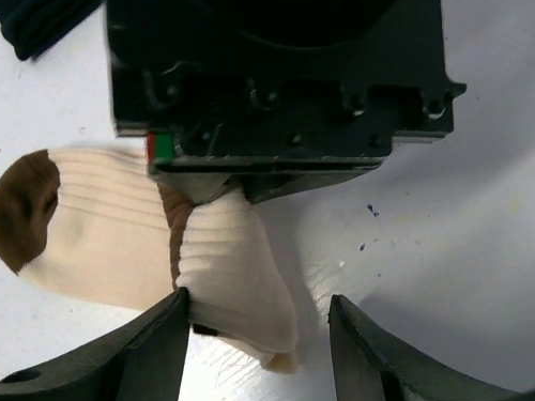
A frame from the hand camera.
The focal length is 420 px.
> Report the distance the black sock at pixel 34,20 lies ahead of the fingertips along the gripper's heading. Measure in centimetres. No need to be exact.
16 cm in the pointing direction.
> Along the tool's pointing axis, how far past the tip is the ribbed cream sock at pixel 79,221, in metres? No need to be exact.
Roughly 0.06 m ahead of the tips.
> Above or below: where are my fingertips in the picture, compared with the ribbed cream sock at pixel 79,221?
The fingertips appear below the ribbed cream sock at pixel 79,221 in the picture.
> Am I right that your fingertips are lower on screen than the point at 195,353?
No.
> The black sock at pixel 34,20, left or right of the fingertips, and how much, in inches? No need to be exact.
It comes to 5 in left.
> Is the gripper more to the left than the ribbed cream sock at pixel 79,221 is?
No.
